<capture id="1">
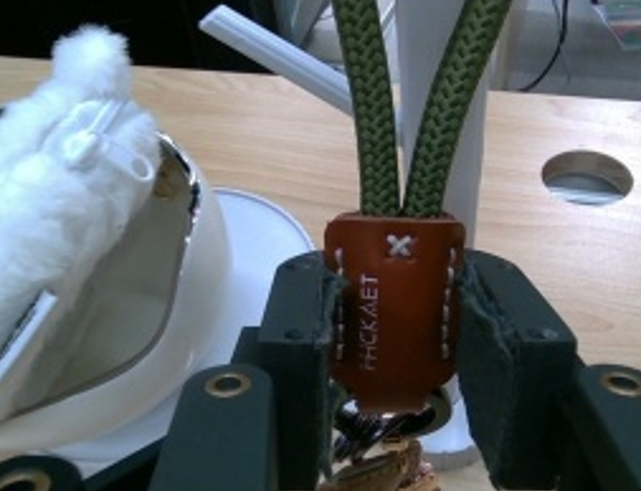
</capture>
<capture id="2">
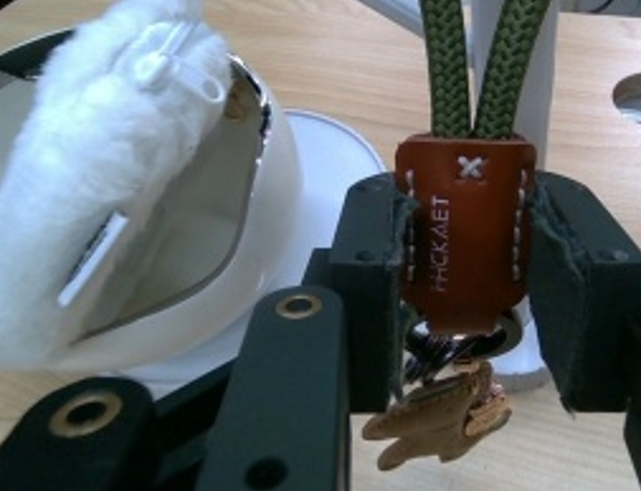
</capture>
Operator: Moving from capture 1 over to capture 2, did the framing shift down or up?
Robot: Down.
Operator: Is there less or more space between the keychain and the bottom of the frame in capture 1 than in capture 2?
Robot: Less.
